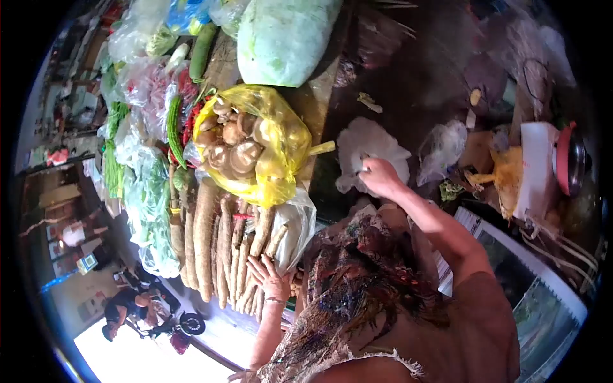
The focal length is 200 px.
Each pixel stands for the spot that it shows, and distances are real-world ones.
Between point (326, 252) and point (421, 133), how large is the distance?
2.775 ft

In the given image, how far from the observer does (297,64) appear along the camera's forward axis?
0.31 meters

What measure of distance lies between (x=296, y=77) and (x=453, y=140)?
0.99 metres

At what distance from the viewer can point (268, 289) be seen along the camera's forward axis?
1.659ft

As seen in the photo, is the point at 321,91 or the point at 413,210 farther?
the point at 321,91

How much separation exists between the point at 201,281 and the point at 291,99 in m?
0.67

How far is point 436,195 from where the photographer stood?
984 mm

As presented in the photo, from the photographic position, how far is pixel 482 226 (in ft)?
2.18

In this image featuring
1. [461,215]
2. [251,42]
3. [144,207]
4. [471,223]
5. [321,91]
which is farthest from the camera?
[461,215]

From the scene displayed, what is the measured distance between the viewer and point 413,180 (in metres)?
1.03

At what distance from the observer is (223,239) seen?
1.733 ft

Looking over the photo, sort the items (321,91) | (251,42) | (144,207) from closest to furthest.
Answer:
(251,42), (321,91), (144,207)

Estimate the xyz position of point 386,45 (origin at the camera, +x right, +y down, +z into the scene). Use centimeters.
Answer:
(38.0, -76.9, 76.5)

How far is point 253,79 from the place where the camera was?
0.33 m

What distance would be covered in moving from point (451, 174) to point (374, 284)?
96.8 cm

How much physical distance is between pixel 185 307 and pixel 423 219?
10.031 ft

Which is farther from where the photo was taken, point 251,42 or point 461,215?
point 461,215

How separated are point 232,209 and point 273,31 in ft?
1.47

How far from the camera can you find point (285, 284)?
51.0cm

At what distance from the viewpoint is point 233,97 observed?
0.35 metres

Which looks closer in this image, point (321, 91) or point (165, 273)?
point (321, 91)

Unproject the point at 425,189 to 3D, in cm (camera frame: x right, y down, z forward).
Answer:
(64.0, -1.4, 100.4)

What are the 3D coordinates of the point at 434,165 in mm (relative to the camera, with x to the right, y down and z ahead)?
(682, -152, 955)
